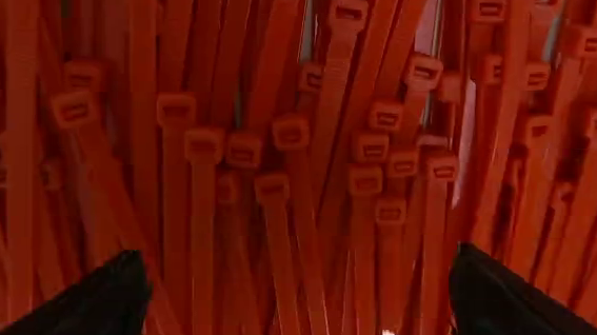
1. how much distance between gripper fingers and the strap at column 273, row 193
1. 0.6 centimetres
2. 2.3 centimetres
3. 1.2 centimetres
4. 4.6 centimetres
2.
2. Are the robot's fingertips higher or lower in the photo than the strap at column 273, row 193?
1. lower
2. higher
1.
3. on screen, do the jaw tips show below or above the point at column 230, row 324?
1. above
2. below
1.
